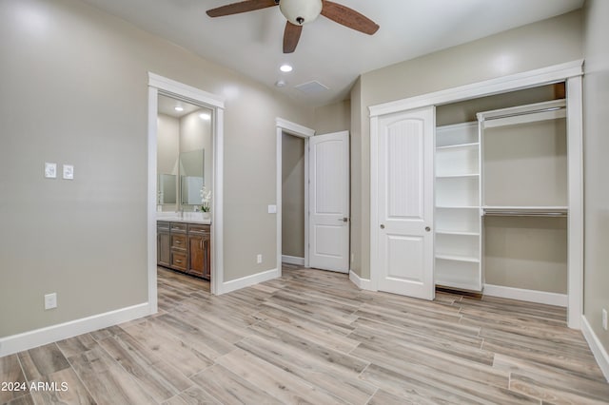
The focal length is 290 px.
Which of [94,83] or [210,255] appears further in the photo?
[210,255]

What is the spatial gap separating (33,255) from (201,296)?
173 centimetres

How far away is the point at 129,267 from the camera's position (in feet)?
9.32

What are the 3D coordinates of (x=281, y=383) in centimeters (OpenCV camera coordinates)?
(-15, 117, 186)

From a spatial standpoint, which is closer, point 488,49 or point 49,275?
point 49,275

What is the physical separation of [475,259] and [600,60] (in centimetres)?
228

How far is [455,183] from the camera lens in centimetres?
386

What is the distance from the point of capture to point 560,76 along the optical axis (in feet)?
8.89

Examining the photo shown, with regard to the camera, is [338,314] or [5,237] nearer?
[5,237]

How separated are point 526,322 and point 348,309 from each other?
171 cm

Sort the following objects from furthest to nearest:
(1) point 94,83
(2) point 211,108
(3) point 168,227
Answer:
(3) point 168,227, (2) point 211,108, (1) point 94,83

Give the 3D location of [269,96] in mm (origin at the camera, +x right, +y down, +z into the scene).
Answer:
(-526, -1608, 4371)

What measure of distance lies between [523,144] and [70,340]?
4982 mm

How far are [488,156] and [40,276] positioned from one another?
4761 mm

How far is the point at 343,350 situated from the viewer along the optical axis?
228 cm

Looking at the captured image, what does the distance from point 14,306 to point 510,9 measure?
4839 mm

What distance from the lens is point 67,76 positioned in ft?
8.07

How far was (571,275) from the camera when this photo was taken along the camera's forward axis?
8.65 feet

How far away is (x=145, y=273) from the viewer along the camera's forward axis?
295 centimetres

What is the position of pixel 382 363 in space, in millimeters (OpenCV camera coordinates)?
(562, 1170, 2092)

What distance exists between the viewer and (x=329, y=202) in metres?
4.91

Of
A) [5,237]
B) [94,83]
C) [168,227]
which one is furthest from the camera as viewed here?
[168,227]

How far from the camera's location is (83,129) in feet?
8.34
